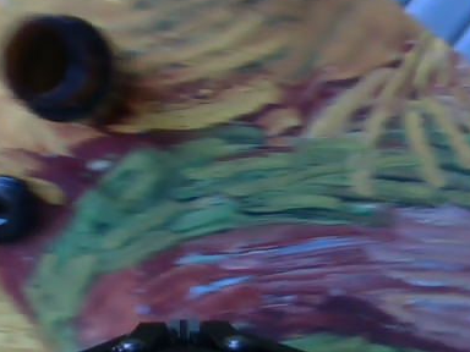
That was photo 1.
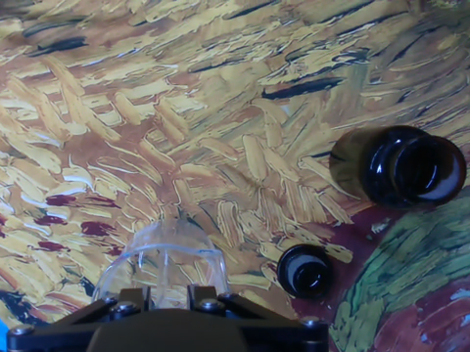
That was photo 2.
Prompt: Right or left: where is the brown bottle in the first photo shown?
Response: left

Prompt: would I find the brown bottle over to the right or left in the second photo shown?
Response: right

